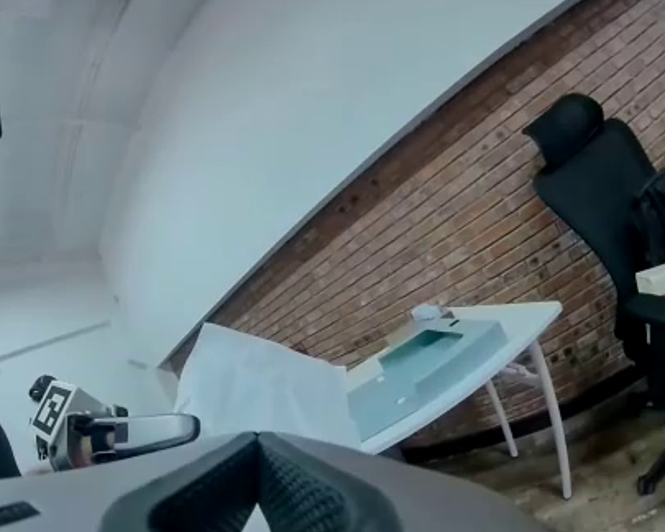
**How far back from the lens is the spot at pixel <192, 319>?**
About 150.6 centimeters.

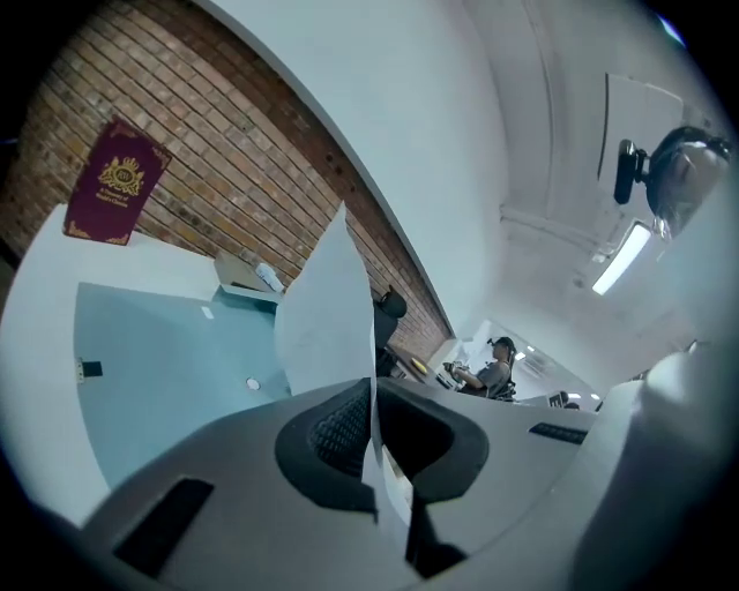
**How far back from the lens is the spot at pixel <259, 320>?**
About 43.6 centimeters.

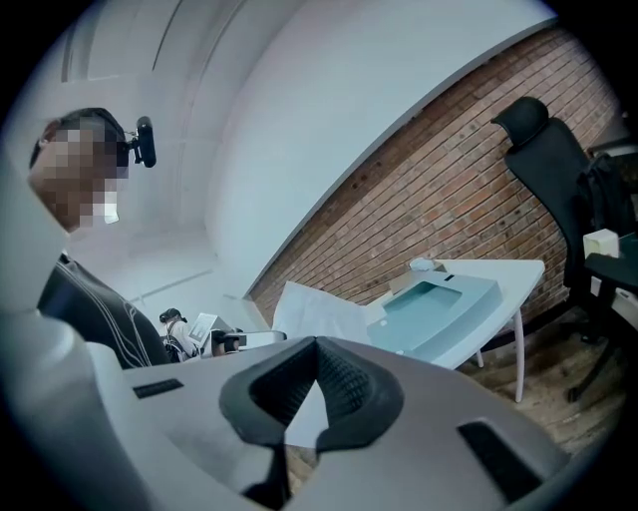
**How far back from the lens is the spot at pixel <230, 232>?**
About 172.7 centimeters.

